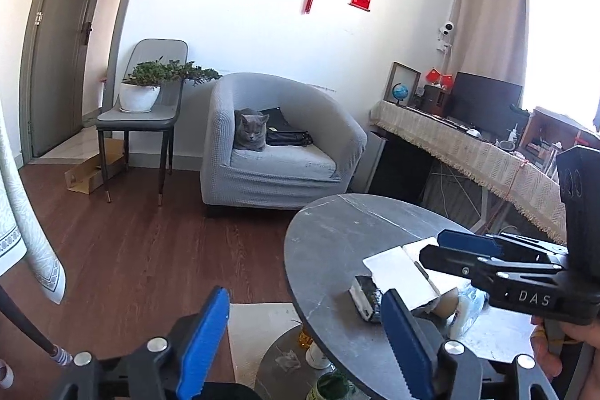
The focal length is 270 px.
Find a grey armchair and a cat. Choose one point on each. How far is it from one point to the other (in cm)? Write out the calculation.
Grey armchair: pixel (289, 176), depth ≈ 117.1 cm
Cat: pixel (250, 130), depth ≈ 101.7 cm
Difference across the image ≈ 21.8 cm
Depth difference = 117.1 - 101.7 = 15.4 cm
Total distance = sqrt(difference across the image^2 + depth difference^2) = sqrt(21.8^2 + 15.4^2) = 26.7 cm
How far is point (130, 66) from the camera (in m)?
1.113
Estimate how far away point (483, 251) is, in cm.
19.6
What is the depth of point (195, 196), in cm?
139.6
